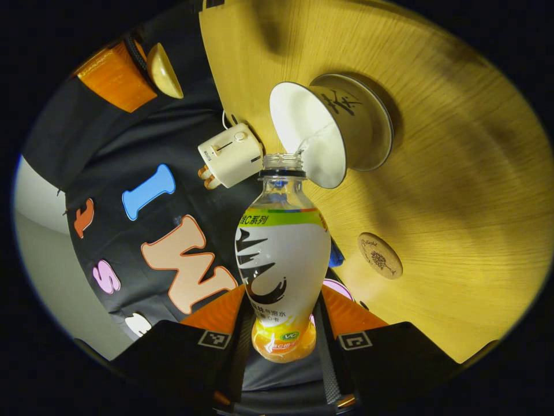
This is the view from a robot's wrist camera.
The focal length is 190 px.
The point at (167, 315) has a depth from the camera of 0.536 m.
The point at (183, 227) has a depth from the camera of 0.628 m.
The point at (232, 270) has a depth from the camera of 0.610 m.
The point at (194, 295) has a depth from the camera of 0.568 m.
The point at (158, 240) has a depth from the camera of 0.607 m.
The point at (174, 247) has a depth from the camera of 0.605 m.
